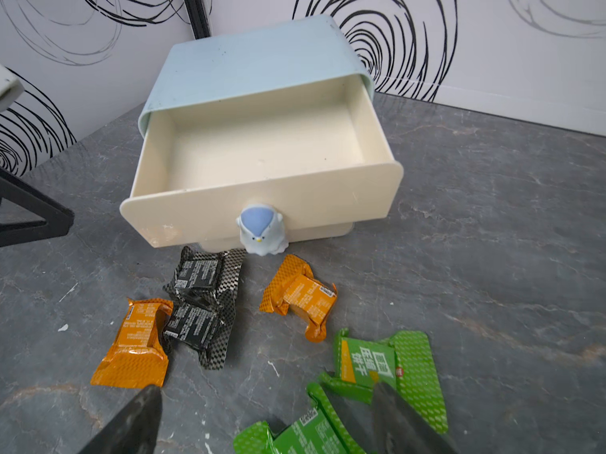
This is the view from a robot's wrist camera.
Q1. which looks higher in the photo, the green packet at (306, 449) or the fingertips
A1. The fingertips

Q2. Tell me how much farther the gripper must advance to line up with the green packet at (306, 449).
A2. Roughly 4.4 centimeters

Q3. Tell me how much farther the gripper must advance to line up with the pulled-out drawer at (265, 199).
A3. Roughly 9.2 centimeters

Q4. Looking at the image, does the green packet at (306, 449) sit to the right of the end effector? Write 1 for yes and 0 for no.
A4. 1

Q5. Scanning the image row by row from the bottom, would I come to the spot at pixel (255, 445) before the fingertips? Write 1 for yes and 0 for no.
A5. 1

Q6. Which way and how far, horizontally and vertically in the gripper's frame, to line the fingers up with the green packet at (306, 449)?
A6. 2.7 centimeters to the right and 11.8 centimeters down

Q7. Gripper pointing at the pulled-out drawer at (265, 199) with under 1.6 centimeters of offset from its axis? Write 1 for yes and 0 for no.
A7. 0

